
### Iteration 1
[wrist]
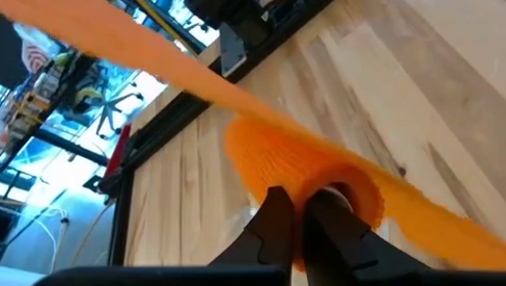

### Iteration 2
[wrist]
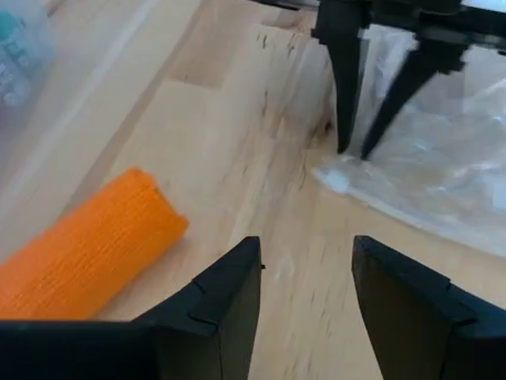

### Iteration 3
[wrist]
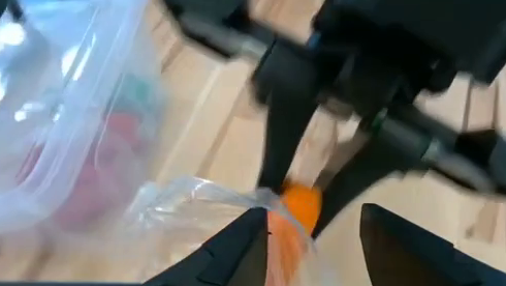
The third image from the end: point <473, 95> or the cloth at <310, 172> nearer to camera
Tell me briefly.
The cloth at <310, 172>, it seems.
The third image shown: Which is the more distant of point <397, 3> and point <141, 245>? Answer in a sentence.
Point <141, 245> is the more distant one.
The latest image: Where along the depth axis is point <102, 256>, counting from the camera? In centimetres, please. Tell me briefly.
33.7 centimeters, roughly.
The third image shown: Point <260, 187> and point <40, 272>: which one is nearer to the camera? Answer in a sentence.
Point <260, 187> sits closer.
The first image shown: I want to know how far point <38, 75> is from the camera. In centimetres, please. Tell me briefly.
Estimated at 221.1 centimeters.
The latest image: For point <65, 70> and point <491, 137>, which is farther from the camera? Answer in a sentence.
My answer is point <65, 70>.
